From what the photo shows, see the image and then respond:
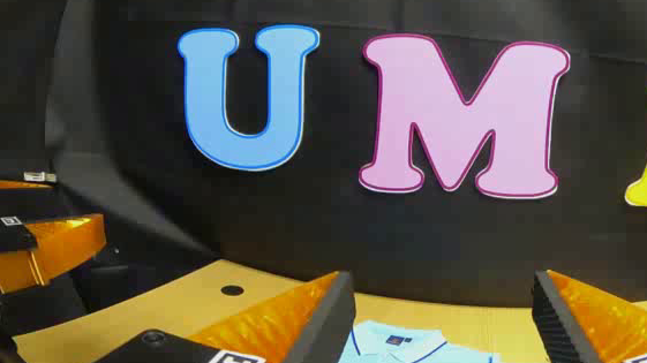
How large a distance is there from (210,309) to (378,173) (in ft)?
1.616

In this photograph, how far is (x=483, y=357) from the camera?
54.2 cm

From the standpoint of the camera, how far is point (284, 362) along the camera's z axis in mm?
93

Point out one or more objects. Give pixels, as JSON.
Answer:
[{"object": "table", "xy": [142, 312]}]

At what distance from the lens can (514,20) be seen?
50.0 cm

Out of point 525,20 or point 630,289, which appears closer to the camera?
point 525,20

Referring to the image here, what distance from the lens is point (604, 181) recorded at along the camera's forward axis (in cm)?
52.9

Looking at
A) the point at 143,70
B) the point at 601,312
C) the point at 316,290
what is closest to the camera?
the point at 601,312

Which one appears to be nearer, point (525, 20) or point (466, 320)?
point (525, 20)

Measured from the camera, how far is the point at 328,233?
0.782m

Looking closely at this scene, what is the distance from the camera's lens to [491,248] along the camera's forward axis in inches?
26.02

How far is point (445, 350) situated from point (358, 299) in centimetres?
26.9

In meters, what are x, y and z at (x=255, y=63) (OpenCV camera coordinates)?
(-0.145, -0.251, 0.696)

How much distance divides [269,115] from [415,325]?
0.544 meters

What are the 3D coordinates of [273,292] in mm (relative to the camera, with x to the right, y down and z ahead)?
(-129, 290, 830)

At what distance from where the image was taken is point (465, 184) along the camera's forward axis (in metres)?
0.628

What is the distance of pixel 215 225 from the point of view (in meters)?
0.886

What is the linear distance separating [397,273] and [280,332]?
0.699 meters
